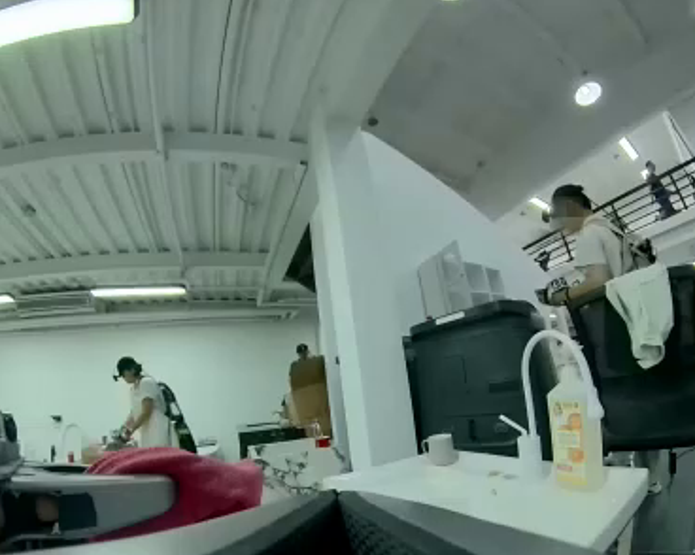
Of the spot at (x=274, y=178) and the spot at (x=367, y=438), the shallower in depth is the spot at (x=367, y=438).
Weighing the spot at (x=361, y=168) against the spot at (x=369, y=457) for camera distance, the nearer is the spot at (x=369, y=457).
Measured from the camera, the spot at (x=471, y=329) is 112.5 cm away.
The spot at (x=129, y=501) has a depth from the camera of 10.3 cm.
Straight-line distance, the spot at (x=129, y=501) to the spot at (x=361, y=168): 175.6 cm.
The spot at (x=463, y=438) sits 101.2 cm from the camera.
